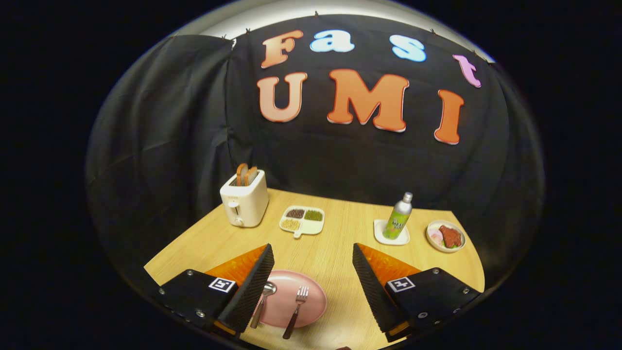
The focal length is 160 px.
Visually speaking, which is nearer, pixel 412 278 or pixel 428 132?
pixel 412 278

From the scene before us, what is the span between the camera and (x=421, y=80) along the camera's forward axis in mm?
437

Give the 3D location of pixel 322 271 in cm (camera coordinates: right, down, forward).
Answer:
(2.1, 29.7, 39.0)

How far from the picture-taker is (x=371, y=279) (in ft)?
0.269

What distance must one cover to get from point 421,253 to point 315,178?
66.8cm

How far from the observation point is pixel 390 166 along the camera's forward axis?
699mm

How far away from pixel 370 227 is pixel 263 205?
17.89 inches

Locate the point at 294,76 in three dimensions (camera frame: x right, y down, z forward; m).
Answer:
(-0.100, -0.594, 0.614)

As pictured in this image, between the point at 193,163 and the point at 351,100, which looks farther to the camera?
the point at 193,163

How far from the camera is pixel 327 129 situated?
716mm

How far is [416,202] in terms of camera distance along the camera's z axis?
0.734 metres

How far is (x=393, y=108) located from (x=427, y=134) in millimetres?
207

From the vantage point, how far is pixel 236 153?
2.981ft

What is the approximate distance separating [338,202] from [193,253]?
2.313ft

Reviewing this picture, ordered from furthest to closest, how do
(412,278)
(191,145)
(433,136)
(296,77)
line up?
(191,145) → (296,77) → (433,136) → (412,278)

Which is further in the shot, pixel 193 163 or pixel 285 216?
pixel 193 163

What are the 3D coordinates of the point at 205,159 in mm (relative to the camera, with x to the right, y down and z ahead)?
(-676, -154, 806)

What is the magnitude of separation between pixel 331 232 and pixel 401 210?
27.1 centimetres

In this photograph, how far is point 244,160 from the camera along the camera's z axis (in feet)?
3.082

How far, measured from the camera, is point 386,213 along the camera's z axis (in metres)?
0.678

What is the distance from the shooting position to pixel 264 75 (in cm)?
64.7

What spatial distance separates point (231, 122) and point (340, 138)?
662 mm

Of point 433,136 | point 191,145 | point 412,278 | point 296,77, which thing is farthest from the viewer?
point 191,145
